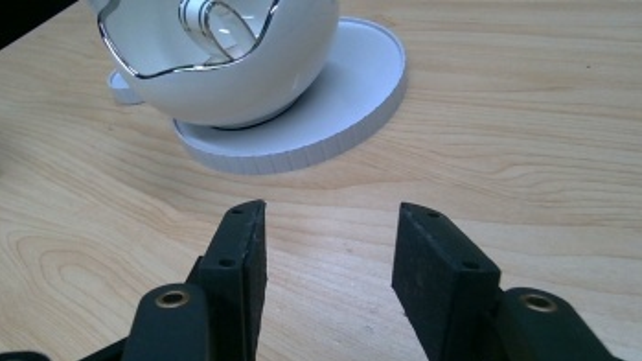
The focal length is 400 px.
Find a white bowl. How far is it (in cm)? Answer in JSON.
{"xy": [227, 89], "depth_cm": 20.3}
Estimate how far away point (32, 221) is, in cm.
26.7
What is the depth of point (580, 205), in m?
0.18
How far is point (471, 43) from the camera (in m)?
0.28
